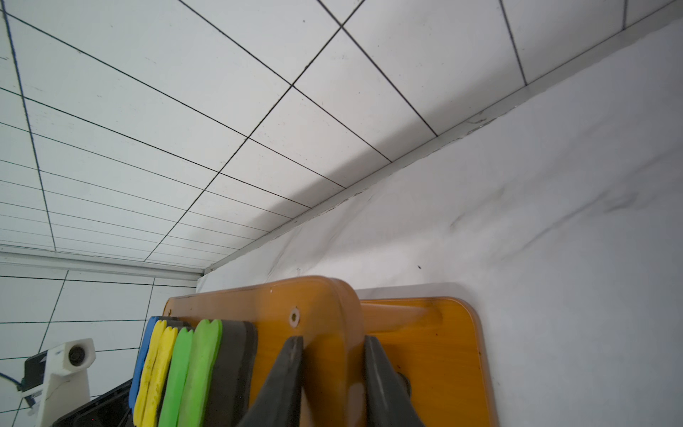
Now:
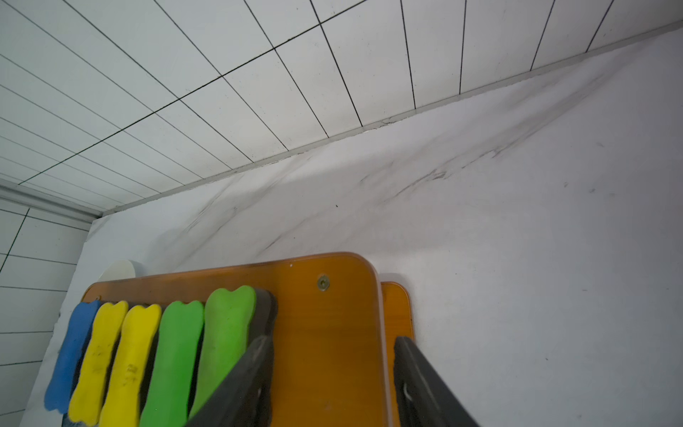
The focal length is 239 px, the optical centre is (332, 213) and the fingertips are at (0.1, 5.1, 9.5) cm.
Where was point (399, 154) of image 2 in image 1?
[514, 172]
